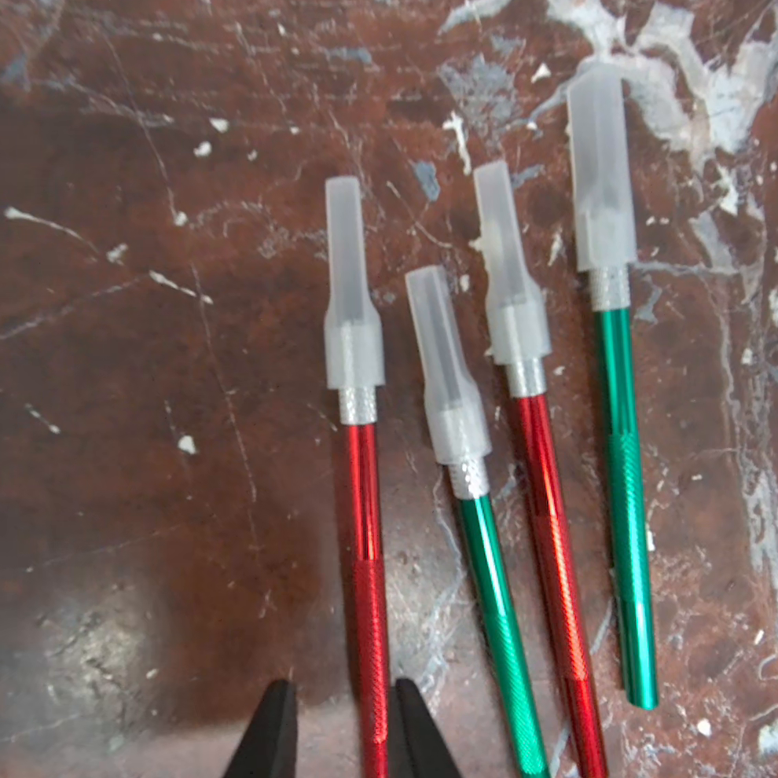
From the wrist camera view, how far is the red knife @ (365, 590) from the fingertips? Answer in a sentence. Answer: It's 3 cm.
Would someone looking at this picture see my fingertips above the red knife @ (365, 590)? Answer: No.
